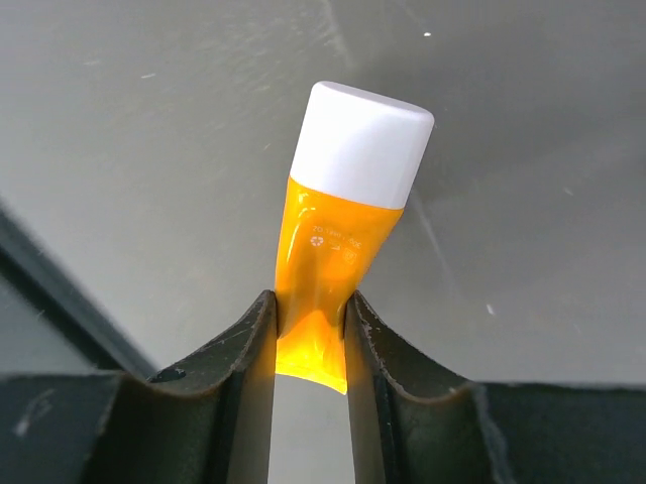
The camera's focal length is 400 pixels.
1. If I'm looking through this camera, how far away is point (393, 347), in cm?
Maybe 9.2 centimetres.
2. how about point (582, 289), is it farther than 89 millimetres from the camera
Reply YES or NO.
YES.
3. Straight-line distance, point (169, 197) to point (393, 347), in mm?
Best guess: 137 millimetres.
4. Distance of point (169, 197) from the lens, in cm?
About 18.6 centimetres.
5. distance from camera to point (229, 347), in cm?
Depth: 9.1 centimetres.
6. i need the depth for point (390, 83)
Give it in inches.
It's roughly 6.0 inches from the lens.
